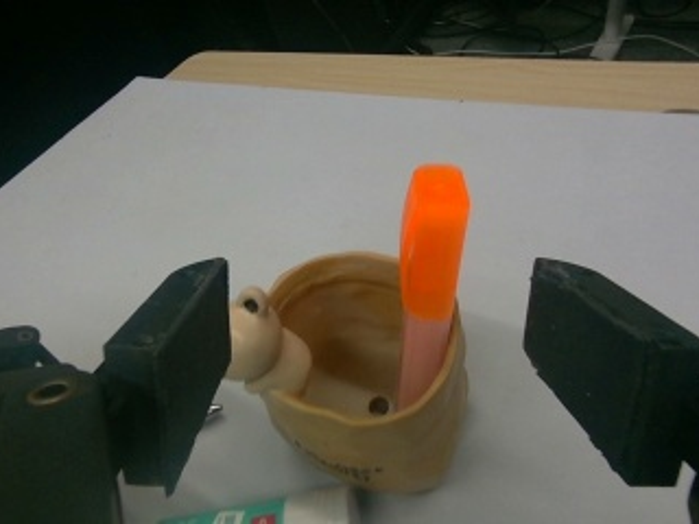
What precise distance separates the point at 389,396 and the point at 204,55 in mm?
536

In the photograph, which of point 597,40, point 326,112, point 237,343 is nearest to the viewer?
point 237,343

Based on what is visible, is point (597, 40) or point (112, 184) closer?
point (112, 184)

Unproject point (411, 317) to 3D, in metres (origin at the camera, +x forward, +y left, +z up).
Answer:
(0.145, -0.019, -0.017)

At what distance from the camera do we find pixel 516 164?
304 millimetres

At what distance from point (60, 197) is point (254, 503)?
35.3 centimetres

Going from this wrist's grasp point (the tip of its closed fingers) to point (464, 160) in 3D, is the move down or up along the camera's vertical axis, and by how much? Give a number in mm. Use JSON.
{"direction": "up", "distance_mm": 74}

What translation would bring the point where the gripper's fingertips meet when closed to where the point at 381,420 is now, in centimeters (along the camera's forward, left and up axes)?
(2.8, -0.4, -4.0)

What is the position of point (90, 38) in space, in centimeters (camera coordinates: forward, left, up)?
(104.8, 58.6, 50.7)

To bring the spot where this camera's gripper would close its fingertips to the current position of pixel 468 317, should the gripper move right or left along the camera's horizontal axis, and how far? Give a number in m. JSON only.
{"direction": "right", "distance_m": 0.055}

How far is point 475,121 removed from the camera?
1.127ft

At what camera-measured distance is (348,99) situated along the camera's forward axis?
406 mm

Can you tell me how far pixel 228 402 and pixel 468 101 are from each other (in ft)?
0.99

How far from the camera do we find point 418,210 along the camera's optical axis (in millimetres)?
123

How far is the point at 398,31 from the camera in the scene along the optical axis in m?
1.57

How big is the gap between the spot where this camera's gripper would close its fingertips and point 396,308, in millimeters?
91

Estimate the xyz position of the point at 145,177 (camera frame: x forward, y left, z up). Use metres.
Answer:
(0.404, 0.177, 0.073)

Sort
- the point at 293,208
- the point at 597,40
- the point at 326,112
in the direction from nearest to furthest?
the point at 293,208
the point at 326,112
the point at 597,40

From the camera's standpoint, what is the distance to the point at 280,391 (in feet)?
0.50

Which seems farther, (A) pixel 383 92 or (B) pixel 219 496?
(A) pixel 383 92

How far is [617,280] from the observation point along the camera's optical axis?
9.30 inches

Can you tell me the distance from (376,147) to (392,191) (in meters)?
0.05

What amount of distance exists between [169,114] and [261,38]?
1.21 meters

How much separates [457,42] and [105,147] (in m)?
1.47

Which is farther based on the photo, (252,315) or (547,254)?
(547,254)

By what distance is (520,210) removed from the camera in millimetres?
280

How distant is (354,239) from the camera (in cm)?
29.8
